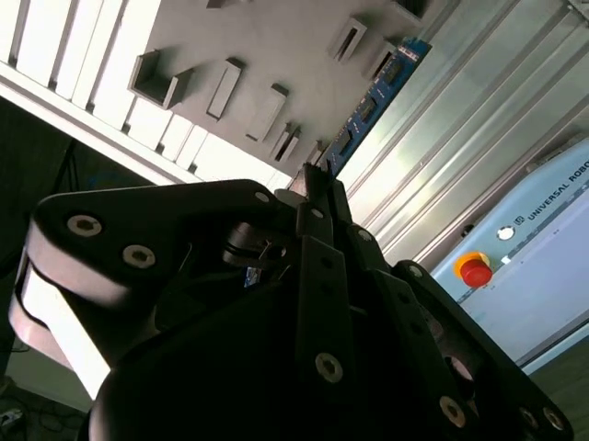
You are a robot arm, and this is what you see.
Estimate how far from the lens the stick @ (374, 96) is. Report lengths in cm. Just the number.
15.8
How long would a straight line from the spot at pixel (444, 136) to the stick @ (374, 96) be? Report lengths in cm. Just the number.
23.7
Of the spot at pixel (275, 158) and the spot at pixel (537, 393), which one is farther from the camera?
spot at pixel (275, 158)
The spot at pixel (460, 74) or the spot at pixel (262, 164): which one is nearer the camera?
spot at pixel (460, 74)
How far away does the spot at pixel (464, 216) sit from the point where this was shot? Report lengths in cm. Just the number.
40.5
how far away is the spot at pixel (444, 136) from the camera in this shot
Report lengths in cm. Just the number.
36.2
